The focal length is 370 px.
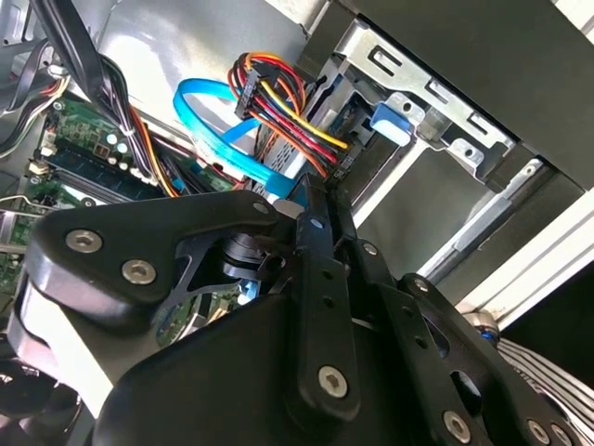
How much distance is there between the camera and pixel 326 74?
0.200 m

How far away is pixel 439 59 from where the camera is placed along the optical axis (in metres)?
0.122

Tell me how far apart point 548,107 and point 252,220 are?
0.115 metres

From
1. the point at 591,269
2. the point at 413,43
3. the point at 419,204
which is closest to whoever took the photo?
the point at 413,43

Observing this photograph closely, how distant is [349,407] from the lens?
0.063 metres

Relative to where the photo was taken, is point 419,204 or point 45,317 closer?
point 45,317

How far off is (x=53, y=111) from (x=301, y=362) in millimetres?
298

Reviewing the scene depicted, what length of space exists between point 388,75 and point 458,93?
27mm

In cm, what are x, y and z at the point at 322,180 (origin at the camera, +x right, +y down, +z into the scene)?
(1.1, -1.7, 15.7)

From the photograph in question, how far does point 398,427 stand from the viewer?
0.070 metres

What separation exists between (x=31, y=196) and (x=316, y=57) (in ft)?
0.972

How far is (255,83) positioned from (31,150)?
0.819 feet

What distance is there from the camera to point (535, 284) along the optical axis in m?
0.422

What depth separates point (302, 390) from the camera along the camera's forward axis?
0.205ft

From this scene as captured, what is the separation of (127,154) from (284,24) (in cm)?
15.9

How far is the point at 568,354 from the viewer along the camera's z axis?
64.5cm

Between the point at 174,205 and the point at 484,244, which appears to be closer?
the point at 174,205

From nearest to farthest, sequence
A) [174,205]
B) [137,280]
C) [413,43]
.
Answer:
[137,280], [174,205], [413,43]

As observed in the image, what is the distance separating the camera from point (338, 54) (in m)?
0.129

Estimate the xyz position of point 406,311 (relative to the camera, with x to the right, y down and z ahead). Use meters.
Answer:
(0.029, 0.024, 0.096)

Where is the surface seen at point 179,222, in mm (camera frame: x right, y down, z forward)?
(-29, 1, 92)

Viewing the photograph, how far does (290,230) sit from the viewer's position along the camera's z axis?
4.82 inches

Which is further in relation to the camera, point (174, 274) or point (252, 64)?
point (252, 64)
